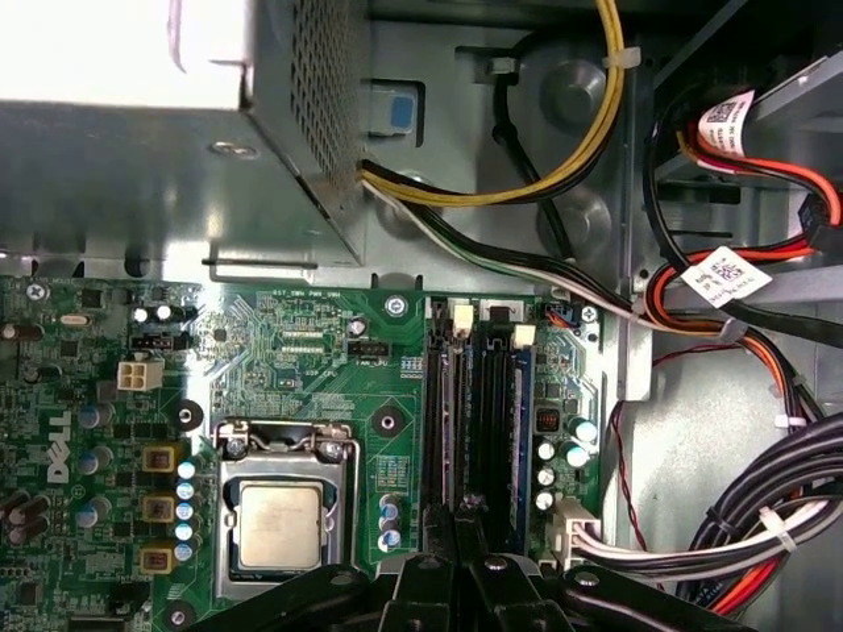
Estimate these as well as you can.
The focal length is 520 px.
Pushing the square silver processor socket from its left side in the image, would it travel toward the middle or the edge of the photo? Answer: the middle
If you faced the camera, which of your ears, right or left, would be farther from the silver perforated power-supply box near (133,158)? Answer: left
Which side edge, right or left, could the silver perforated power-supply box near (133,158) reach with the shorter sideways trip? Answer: left
